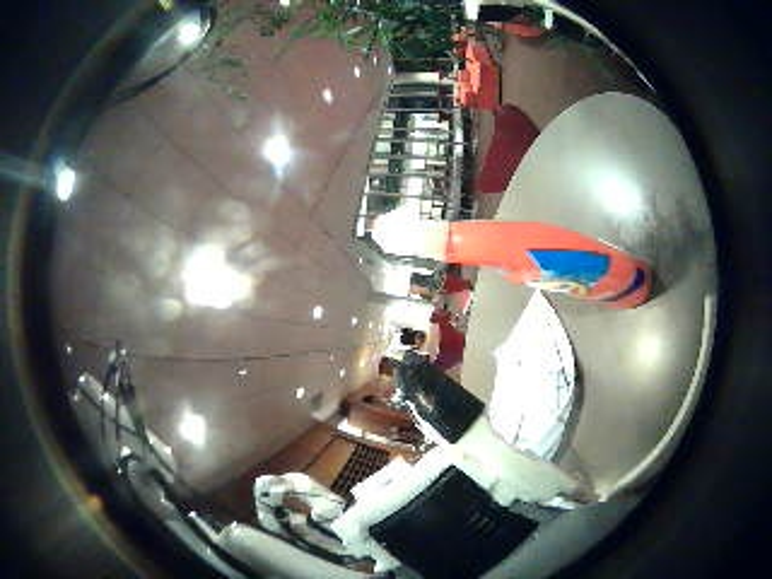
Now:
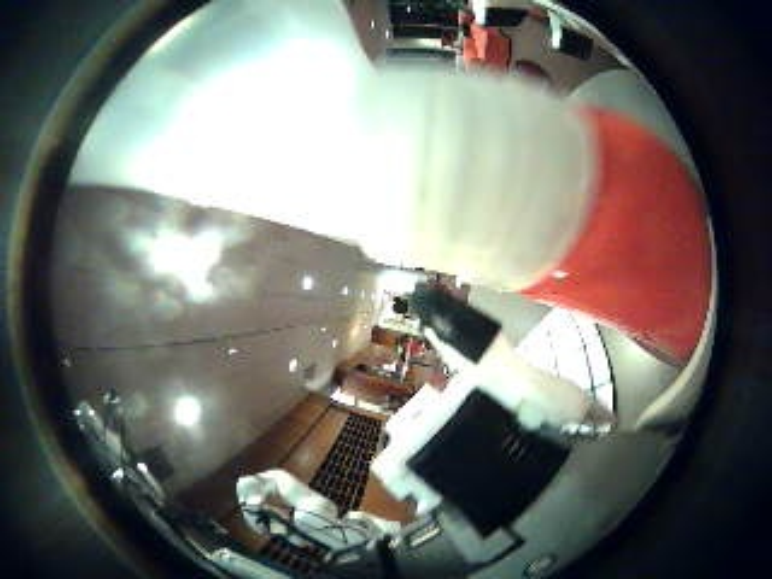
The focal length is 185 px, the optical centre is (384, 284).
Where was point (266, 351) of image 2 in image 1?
[274, 376]
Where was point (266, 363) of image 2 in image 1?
[274, 388]
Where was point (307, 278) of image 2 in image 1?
[318, 307]
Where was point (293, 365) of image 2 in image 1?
[300, 393]
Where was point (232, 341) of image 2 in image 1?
[243, 363]
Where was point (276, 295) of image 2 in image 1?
[287, 322]
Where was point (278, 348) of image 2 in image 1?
[286, 374]
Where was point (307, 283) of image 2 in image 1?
[317, 312]
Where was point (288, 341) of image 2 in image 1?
[296, 368]
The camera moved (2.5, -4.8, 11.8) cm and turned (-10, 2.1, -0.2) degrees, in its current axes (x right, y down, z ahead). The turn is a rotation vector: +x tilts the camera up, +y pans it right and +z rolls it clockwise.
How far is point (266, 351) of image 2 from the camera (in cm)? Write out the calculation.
Match in image 1: (274, 376)
Lens distortion: too large to triangulate
Depth: about 265.1 cm
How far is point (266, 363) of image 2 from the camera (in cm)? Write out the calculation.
Match in image 1: (274, 388)
Lens distortion: too large to triangulate
Depth: about 266.6 cm
